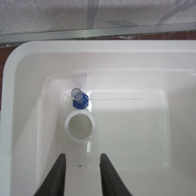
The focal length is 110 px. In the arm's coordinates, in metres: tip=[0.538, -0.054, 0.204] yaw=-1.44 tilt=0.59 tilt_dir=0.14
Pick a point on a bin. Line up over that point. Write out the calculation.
Bin: at (96, 49)
Going straight down, the gripper lands at: (82, 128)
Offset right in the image ≈ 0.015 m
Offset up in the image ≈ 0.102 m
Image right, in the arm's axes = (cos(yaw), sin(yaw)) = (cos(-1.44), sin(-1.44)) = (0.130, -0.991)
Image up, in the arm's axes = (-sin(yaw), cos(yaw)) = (0.991, 0.130)
Move = offset right · image right + offset up · image up = 0.015 · (0.130, -0.991) + 0.102 · (0.991, 0.130) = (0.103, -0.002) m
New position = tip + move = (0.538, -0.054) + (0.103, -0.002) = (0.641, -0.056) m
Distance to move = √(0.103² + (-0.002)²) = 0.103 m
Lined up already (within 0.02 m)? 0.103 ≥ 0.02, so no
